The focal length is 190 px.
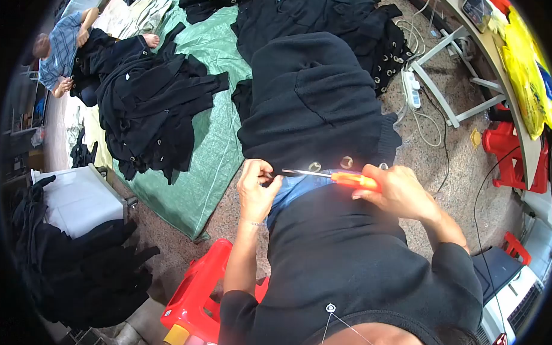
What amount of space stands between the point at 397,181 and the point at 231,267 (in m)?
0.35

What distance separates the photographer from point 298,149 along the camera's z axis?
0.35 metres

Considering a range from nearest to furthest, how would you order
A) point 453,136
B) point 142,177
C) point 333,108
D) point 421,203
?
1. point 421,203
2. point 333,108
3. point 453,136
4. point 142,177

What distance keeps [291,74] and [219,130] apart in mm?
557

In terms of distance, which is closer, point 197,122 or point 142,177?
point 197,122

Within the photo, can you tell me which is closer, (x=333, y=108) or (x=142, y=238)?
(x=333, y=108)

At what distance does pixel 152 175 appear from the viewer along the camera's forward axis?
0.89 metres

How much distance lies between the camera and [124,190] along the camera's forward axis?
38.19 inches

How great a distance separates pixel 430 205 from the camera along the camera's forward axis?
20.3 cm

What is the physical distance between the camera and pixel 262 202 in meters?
0.35

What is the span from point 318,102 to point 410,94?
59.3 cm

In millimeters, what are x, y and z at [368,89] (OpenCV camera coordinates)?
(187, -169, 313)

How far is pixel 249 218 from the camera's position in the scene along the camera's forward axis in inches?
13.58

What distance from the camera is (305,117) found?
0.33 metres

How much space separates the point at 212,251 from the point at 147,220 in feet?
1.81

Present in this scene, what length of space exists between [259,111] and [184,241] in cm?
93.4

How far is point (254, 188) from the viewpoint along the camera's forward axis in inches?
13.55

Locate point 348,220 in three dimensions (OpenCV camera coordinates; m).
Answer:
(0.127, 0.084, 0.301)

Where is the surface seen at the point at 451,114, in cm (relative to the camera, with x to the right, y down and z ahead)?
(77.8, -26.2, 50.7)

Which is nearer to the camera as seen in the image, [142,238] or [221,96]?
[221,96]

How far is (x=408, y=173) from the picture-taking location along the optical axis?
23.6 cm

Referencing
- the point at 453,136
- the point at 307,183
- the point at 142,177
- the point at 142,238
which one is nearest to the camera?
the point at 307,183

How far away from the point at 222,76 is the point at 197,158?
0.40 meters
